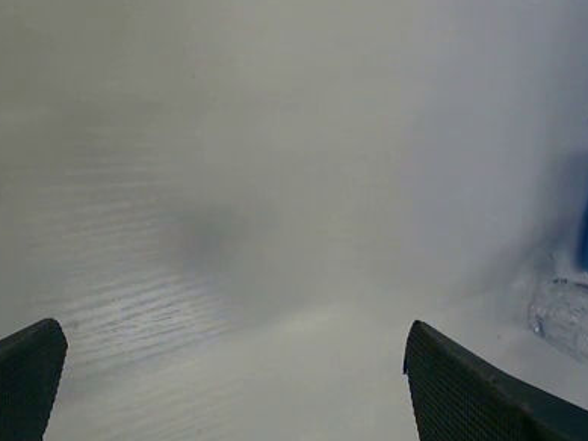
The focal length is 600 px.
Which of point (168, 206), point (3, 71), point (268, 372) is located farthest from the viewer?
point (268, 372)

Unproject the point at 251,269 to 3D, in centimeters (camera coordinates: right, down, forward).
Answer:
(-1.8, 2.1, 25.1)

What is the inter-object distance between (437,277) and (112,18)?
0.23 meters

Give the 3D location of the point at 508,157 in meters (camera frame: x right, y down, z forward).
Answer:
(0.126, -0.036, 0.362)

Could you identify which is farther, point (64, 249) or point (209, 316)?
point (209, 316)

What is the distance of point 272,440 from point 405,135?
0.16 m

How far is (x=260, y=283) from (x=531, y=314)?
25.7 centimetres

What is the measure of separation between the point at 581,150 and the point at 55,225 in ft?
1.18

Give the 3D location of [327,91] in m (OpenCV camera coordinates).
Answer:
(0.014, -0.054, 0.257)

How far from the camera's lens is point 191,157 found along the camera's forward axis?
220 mm

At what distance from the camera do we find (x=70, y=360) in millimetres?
205

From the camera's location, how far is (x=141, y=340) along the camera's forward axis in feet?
0.73

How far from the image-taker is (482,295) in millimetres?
382

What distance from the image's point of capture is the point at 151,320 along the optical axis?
224 mm

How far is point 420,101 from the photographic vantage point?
299mm

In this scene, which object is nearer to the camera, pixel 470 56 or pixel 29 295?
pixel 29 295

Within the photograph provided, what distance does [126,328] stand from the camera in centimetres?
21.7

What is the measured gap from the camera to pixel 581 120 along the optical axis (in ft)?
1.34

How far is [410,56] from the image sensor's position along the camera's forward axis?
0.939 feet

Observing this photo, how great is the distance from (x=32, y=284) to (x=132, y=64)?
0.264 feet

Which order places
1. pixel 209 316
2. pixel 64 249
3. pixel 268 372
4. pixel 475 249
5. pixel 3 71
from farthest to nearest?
1. pixel 475 249
2. pixel 268 372
3. pixel 209 316
4. pixel 64 249
5. pixel 3 71

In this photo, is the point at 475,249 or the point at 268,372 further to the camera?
the point at 475,249

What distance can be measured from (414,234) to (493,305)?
0.11 meters
